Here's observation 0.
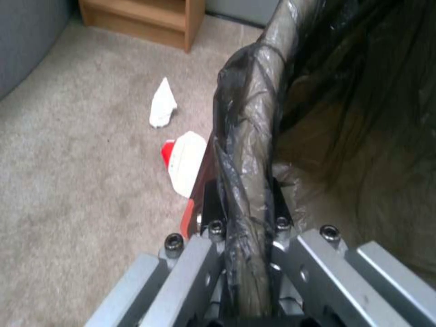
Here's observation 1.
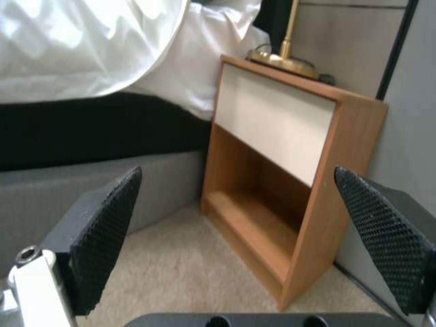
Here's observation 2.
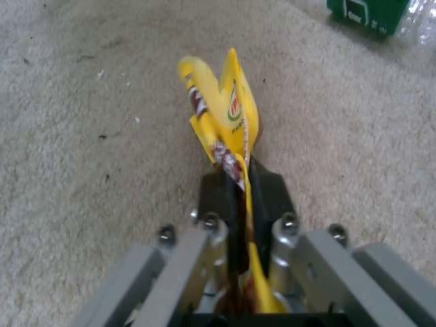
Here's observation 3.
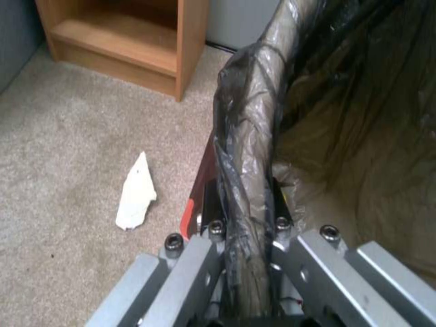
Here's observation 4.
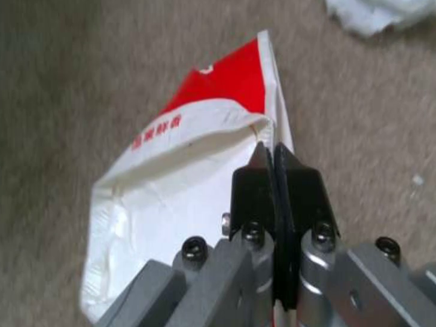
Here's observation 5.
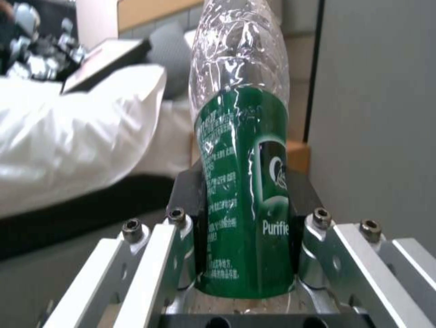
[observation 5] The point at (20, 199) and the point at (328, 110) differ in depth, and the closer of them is the point at (20, 199).
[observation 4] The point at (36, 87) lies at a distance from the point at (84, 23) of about 50mm.
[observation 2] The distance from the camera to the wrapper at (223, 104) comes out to 137mm.
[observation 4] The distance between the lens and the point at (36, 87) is 207mm.
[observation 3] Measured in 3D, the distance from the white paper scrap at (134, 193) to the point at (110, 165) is 111mm.
